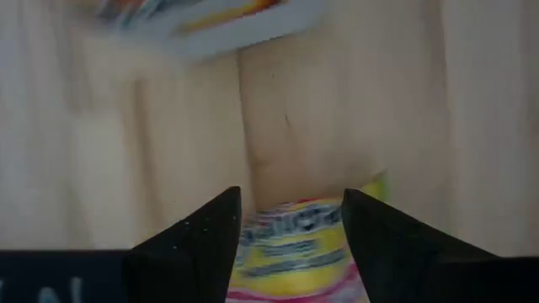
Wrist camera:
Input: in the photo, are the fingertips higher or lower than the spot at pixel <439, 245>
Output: Higher
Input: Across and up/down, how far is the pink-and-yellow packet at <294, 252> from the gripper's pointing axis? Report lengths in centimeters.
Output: 0.4 centimeters right / 5.8 centimeters down
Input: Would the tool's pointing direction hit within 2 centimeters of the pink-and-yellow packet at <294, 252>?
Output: No
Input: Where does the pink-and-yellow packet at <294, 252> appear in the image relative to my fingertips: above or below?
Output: Below
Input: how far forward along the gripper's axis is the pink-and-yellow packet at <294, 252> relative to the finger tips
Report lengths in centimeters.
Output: 4.0 centimeters
